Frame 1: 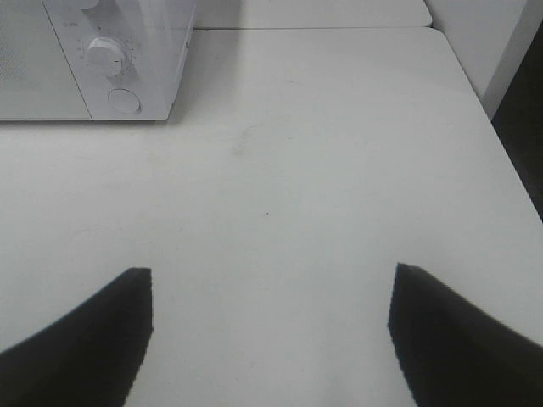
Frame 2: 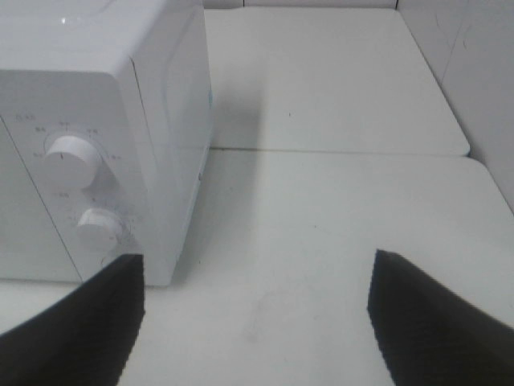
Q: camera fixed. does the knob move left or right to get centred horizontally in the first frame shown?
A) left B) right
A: B)
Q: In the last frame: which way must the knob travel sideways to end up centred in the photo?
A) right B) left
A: A)
